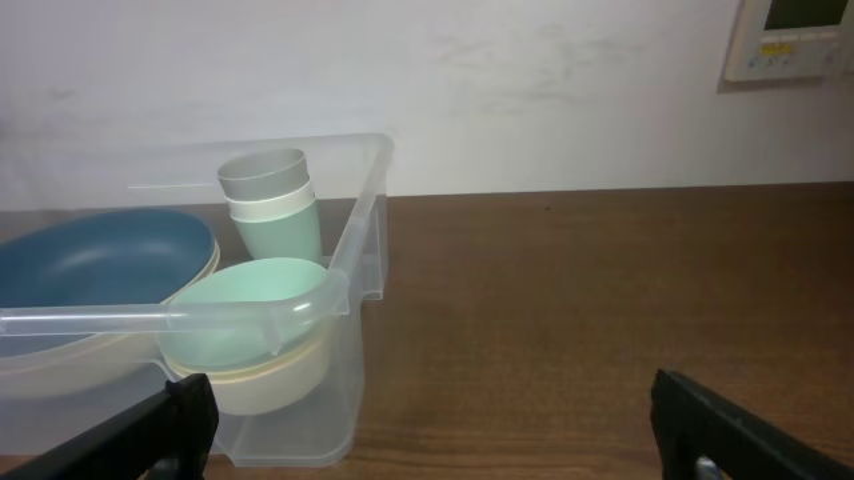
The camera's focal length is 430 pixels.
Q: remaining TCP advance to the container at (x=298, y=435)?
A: 11.4 cm
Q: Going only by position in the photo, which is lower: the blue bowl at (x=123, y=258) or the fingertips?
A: the fingertips
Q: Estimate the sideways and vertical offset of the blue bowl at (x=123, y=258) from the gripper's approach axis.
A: left by 30.0 cm / down by 12.3 cm
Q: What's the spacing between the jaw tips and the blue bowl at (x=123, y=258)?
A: 44.5 cm
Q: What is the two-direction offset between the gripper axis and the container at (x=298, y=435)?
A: left by 7.6 cm / down by 14.5 cm
